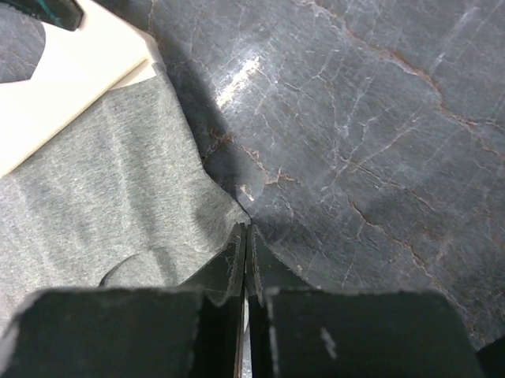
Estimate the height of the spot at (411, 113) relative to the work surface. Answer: 0 inches
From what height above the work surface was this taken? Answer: 5 inches
